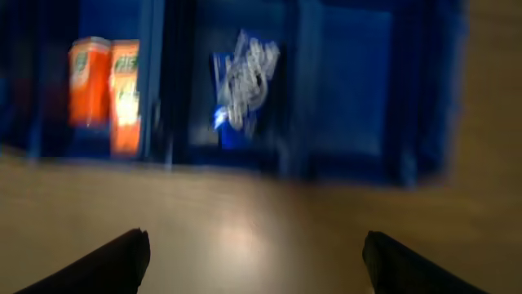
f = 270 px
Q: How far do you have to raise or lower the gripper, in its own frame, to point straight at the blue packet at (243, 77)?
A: 2.6 cm up
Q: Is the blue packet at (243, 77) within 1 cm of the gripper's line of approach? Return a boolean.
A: False
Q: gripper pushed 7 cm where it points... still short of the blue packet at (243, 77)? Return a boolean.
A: True
